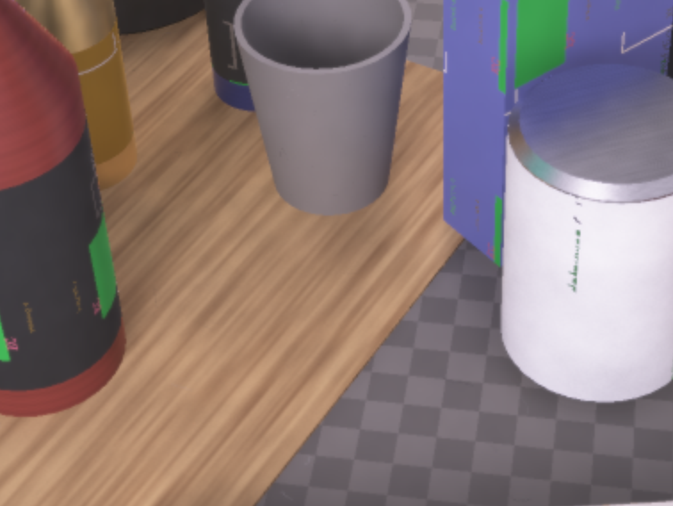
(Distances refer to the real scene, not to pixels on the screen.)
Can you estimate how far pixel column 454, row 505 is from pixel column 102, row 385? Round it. 14 centimeters
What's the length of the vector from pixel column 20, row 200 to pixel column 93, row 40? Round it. 13 centimeters
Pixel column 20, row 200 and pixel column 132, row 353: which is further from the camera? Pixel column 132, row 353
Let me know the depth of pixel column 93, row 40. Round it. 68 centimeters
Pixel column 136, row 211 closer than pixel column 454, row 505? No
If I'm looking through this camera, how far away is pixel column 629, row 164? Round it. 56 centimeters
